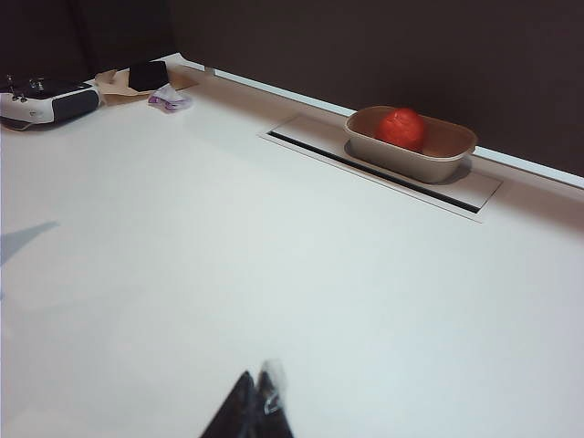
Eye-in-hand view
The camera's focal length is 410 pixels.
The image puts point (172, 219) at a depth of 21 inches.
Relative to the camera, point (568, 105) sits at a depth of 20 inches.
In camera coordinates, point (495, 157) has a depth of 25 inches.
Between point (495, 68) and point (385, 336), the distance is 15 inches.
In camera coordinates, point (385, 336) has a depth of 15 inches.
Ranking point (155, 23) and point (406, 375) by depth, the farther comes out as point (155, 23).
